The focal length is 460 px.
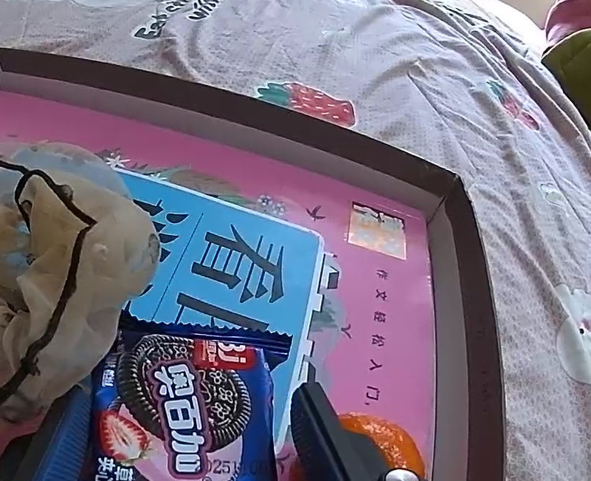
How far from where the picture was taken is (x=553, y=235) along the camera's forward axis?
0.993ft

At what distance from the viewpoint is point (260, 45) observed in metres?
0.368

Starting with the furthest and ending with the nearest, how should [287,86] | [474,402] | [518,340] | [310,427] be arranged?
[287,86] > [518,340] > [474,402] > [310,427]

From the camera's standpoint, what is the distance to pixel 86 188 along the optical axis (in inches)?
4.51

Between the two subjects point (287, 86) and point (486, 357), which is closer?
point (486, 357)

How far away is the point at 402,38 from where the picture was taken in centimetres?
47.3

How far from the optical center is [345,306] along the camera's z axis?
0.640ft

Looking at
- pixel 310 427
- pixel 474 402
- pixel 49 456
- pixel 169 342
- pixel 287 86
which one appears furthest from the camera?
pixel 287 86

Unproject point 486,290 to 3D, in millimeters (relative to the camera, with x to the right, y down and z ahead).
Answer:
(86, 20, 190)

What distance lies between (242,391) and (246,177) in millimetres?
137

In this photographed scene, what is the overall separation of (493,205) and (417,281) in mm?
125

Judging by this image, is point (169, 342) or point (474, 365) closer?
point (169, 342)

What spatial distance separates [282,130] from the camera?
0.818 feet

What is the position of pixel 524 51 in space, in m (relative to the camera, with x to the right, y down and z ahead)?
(0.385, -0.302, 0.621)

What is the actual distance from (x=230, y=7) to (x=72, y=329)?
408 mm

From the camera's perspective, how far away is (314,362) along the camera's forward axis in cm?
17.0

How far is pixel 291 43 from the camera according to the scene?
386 mm

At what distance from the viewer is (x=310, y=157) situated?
25.4 centimetres

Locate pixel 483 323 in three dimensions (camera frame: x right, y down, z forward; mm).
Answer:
(82, 33, 181)

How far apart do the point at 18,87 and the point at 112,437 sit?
241mm

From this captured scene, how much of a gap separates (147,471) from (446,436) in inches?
4.64

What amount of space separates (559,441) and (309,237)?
16.4 cm

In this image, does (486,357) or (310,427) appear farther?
(486,357)
